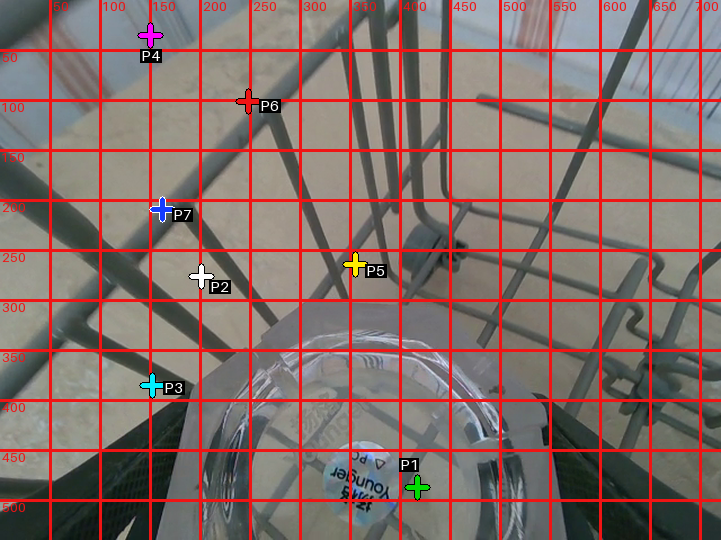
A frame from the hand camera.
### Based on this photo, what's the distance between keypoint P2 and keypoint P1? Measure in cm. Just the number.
23.1

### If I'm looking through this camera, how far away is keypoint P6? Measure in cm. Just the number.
36.0

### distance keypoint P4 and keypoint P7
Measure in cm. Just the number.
44.8

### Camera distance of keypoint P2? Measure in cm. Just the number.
27.9

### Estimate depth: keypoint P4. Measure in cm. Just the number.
43.8

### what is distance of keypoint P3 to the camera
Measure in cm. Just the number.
24.7

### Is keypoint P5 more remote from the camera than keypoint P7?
yes

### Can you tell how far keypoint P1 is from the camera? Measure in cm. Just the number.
7.8

